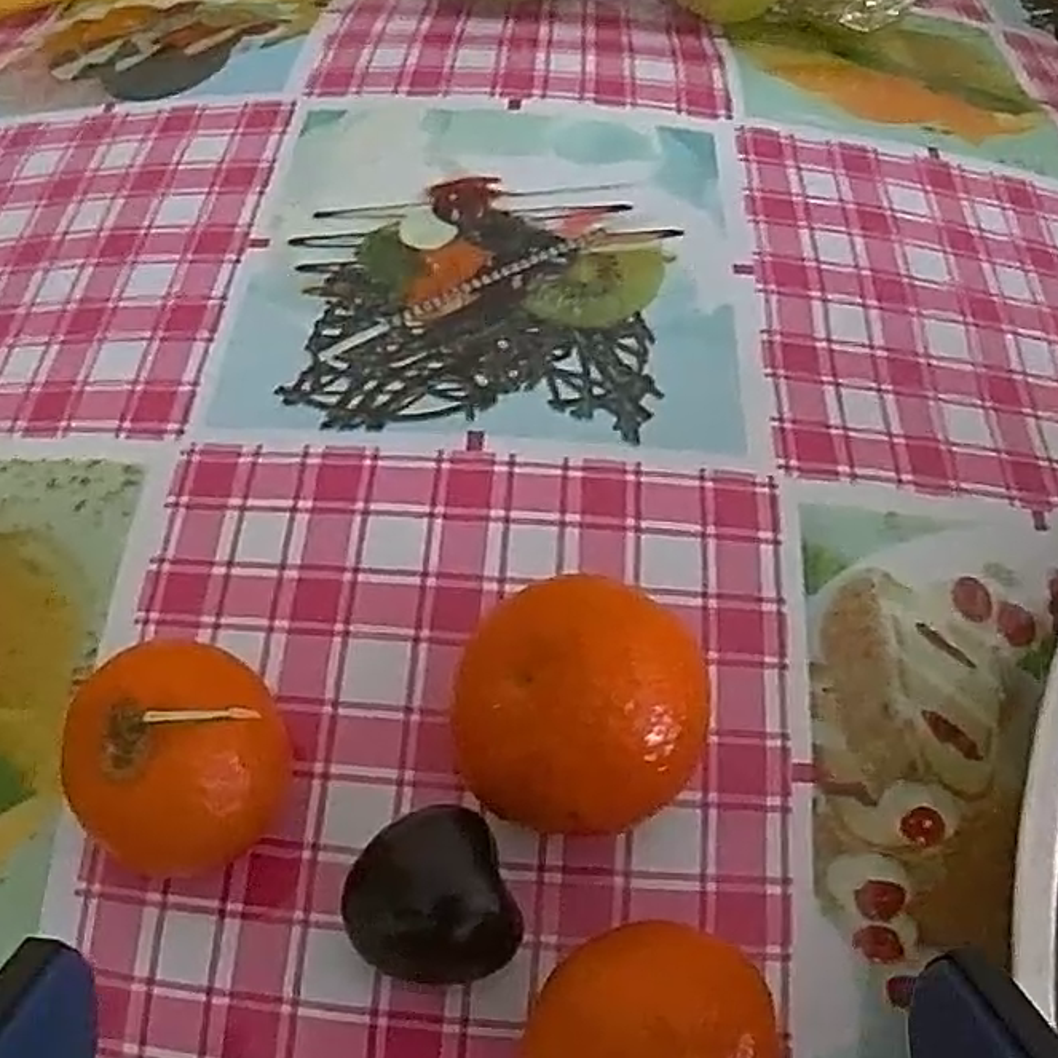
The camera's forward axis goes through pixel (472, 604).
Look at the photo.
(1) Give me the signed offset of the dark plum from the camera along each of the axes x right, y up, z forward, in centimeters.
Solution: (-0.9, -3.4, 13.8)
